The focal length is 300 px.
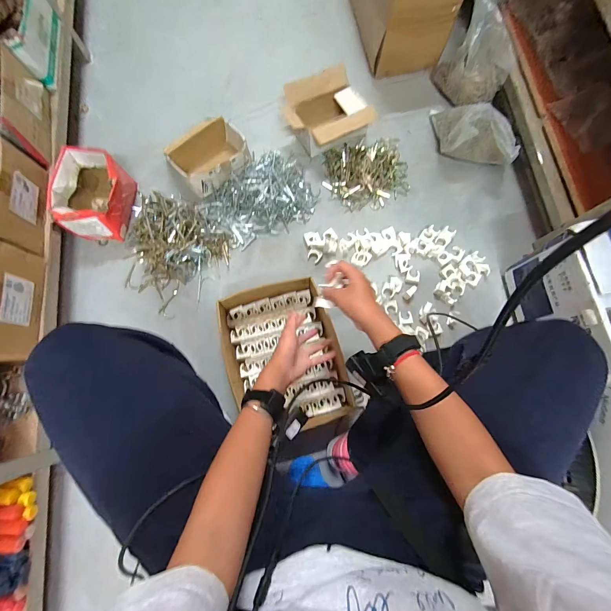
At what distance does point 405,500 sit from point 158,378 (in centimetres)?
36.7

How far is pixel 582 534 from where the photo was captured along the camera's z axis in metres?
0.236

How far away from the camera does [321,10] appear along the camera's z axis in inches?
37.08

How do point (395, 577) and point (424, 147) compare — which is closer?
point (395, 577)

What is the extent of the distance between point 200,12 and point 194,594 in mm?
1399

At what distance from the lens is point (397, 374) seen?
0.397 meters

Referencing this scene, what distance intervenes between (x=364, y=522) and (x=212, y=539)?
0.611ft

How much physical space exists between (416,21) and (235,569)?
1136 millimetres

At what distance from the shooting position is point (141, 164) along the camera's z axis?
0.839m

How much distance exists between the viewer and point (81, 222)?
0.698 meters

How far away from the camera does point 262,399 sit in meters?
0.430

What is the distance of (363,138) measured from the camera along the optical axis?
0.827m

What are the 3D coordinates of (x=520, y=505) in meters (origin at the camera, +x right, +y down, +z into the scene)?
(0.190, 0.177, 0.268)

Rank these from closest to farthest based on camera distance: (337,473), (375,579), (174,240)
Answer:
(375,579), (337,473), (174,240)

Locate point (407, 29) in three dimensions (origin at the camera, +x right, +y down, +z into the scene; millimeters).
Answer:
(262, -711, 783)

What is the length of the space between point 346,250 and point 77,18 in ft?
3.513

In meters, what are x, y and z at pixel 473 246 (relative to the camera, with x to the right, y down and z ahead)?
(0.439, -0.155, 0.794)

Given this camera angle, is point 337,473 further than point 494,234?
No

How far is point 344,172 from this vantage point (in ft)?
2.647

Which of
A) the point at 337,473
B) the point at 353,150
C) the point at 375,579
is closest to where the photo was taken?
the point at 375,579

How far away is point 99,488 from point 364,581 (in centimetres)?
30.7

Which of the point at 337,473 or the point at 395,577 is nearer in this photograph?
the point at 395,577

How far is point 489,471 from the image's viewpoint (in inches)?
12.37
